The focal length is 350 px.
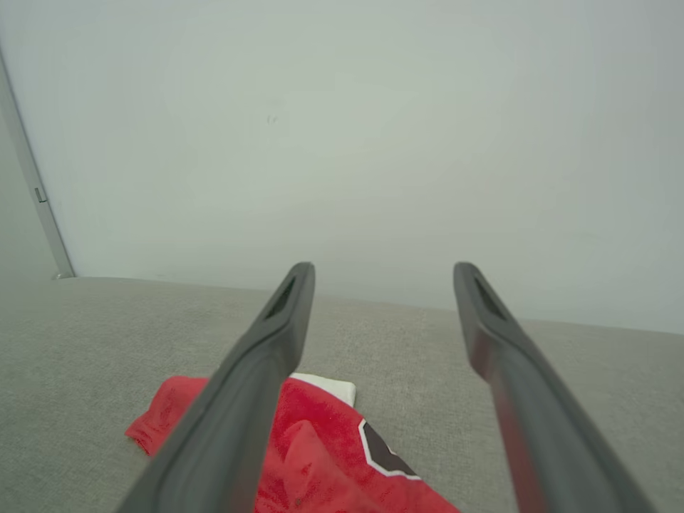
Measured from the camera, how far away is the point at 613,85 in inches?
17.95

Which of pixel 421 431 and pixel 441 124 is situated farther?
pixel 441 124

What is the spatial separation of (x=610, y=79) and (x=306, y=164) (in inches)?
19.81

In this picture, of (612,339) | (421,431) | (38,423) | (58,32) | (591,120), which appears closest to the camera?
(421,431)

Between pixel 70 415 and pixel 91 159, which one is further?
pixel 91 159

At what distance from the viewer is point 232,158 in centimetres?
69.5

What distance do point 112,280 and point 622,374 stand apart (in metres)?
0.752

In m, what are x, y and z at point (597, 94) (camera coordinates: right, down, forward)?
(0.377, -0.241, 0.467)

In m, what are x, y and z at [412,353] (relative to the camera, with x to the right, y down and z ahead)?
(0.075, 0.104, 0.364)

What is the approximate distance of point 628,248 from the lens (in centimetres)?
51.5

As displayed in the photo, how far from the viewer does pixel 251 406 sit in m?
0.069

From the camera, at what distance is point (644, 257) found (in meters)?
0.512

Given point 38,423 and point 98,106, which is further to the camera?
point 98,106

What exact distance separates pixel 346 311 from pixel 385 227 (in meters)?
0.225

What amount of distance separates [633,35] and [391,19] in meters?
0.351

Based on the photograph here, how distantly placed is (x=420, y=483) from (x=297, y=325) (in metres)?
0.189

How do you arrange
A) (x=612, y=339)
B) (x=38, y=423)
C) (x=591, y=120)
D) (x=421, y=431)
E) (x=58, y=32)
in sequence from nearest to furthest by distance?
1. (x=421, y=431)
2. (x=38, y=423)
3. (x=612, y=339)
4. (x=591, y=120)
5. (x=58, y=32)

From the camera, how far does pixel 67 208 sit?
35.08 inches

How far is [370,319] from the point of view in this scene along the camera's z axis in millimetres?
441

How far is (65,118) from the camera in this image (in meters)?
0.796

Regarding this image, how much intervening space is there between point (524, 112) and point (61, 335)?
699mm

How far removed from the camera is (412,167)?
0.587 meters

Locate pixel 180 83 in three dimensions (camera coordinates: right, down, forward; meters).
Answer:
(-0.304, -0.328, 0.677)
